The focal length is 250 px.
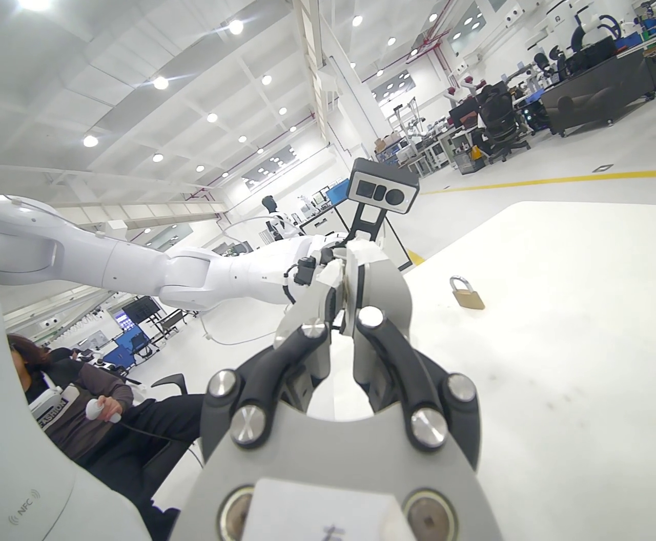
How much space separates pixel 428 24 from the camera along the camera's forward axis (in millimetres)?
5479

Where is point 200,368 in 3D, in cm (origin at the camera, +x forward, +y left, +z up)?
(298.0, 159.2, -130.5)

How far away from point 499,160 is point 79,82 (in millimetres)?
6288

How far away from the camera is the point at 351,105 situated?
15.932 ft

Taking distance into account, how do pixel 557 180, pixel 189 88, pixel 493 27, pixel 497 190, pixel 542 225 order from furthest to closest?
1. pixel 493 27
2. pixel 189 88
3. pixel 497 190
4. pixel 557 180
5. pixel 542 225

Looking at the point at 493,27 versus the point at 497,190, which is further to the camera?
the point at 493,27

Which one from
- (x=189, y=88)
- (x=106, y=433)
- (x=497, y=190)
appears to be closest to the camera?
(x=106, y=433)

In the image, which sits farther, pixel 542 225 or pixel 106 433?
pixel 106 433

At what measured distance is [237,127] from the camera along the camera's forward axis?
5357 millimetres

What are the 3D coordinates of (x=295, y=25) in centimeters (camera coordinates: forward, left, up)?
(381.5, 54.6, 398.2)

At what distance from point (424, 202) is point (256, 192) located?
4.098m

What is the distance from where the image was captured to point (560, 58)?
318.6cm

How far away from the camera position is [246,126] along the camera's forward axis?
5.526 metres

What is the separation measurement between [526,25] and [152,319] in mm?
9201

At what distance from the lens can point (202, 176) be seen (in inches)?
242.94

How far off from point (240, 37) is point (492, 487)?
4.862 metres

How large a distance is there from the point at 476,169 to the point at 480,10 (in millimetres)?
4048

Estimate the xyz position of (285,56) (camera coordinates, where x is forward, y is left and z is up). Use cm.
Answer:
(426.6, 78.6, 381.1)

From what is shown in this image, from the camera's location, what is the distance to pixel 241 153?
6267 millimetres

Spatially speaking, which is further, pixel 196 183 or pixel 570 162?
pixel 196 183

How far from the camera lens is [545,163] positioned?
2936mm

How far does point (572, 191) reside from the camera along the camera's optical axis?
1981mm

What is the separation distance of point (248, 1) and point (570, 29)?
4.407 meters
